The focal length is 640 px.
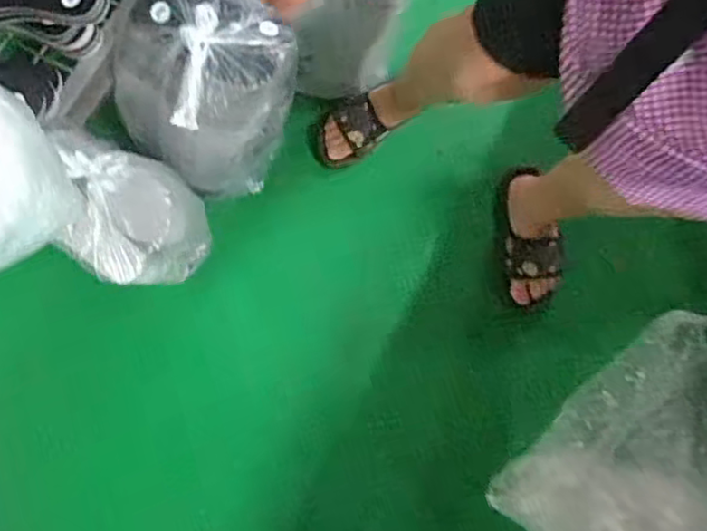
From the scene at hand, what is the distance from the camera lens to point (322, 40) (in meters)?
1.002

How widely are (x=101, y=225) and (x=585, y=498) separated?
764 millimetres

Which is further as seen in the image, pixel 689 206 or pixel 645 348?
pixel 645 348

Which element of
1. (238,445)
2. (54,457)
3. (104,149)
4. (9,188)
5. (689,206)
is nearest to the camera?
(9,188)

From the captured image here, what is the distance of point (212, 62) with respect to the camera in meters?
0.822

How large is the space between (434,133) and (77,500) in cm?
93.8

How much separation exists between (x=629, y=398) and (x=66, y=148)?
33.52 inches

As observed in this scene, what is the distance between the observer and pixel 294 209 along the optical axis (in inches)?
45.60

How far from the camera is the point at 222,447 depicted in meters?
1.385

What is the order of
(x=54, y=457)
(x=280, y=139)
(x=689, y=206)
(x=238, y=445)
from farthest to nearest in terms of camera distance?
1. (x=238, y=445)
2. (x=54, y=457)
3. (x=280, y=139)
4. (x=689, y=206)

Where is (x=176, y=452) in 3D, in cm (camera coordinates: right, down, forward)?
(-37.0, 37.9, 134.8)

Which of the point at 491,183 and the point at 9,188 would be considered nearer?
the point at 9,188

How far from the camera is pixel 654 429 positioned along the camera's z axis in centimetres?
100.7

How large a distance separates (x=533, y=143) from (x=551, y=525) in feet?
1.841

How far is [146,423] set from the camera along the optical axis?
1.352 meters

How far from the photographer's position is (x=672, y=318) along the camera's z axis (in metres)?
1.043

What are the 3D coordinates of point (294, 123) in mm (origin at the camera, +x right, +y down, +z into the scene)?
(-103, -241, 1064)

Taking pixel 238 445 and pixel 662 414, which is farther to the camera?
pixel 238 445

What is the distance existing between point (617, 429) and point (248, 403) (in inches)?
29.64

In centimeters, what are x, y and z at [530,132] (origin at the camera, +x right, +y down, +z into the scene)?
(27.7, -21.8, 106.1)

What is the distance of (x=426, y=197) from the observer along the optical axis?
1.131 meters

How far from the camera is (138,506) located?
1259mm

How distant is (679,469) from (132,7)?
0.995 m
